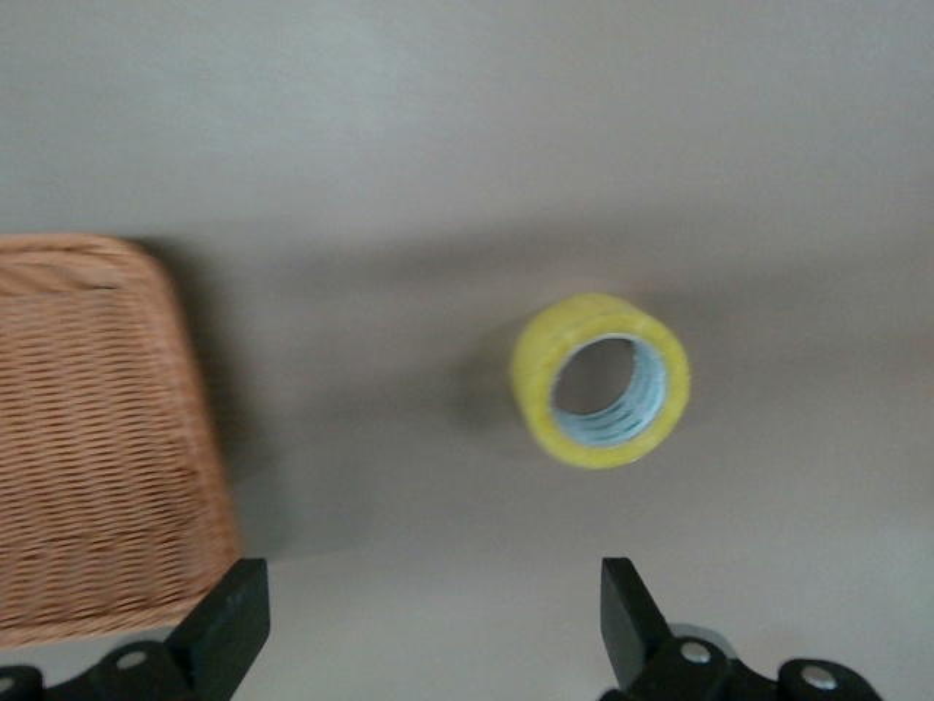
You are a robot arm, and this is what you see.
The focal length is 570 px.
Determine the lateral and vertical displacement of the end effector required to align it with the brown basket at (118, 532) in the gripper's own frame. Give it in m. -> Go 0.234 m to the left and 0.079 m down.
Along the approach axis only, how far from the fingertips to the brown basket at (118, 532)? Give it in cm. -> The brown basket at (118, 532) is 21.7 cm ahead.
